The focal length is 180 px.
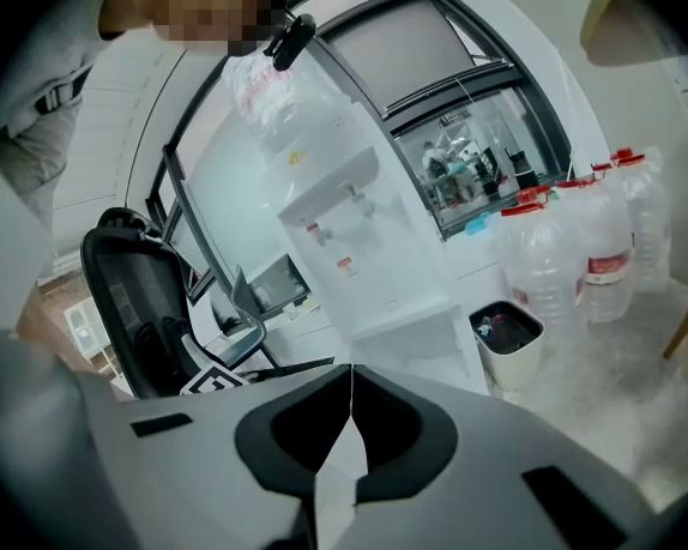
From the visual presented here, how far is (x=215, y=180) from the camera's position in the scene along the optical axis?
1.268 metres

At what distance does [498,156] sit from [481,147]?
0.446ft

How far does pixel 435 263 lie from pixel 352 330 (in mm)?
247

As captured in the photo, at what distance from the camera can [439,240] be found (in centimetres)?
30.0

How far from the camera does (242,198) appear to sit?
1229 millimetres

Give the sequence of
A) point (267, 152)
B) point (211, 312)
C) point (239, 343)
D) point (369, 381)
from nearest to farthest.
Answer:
1. point (369, 381)
2. point (267, 152)
3. point (239, 343)
4. point (211, 312)

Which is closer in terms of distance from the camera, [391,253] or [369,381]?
[369,381]

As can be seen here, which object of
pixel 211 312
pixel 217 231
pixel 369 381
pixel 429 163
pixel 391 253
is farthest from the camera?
pixel 217 231

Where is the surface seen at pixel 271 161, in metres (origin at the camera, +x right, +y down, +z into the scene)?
(-0.197, -0.305, 0.428)

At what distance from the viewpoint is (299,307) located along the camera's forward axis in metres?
1.114

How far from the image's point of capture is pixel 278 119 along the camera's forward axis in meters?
0.350

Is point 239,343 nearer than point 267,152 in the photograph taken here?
No

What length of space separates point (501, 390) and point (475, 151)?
1.219 metres

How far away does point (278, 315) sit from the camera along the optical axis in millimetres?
1396

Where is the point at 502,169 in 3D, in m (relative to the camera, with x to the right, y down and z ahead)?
(0.990, -0.682, 0.812)

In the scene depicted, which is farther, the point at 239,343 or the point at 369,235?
the point at 239,343

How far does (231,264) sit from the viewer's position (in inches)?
59.51

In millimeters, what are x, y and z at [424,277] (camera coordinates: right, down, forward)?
(167, 4, 351)

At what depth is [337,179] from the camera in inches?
12.82

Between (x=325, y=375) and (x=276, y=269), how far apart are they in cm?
146.1

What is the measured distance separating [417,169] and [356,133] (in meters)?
0.834

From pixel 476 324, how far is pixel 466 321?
0.793 ft

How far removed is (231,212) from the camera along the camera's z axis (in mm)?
1312
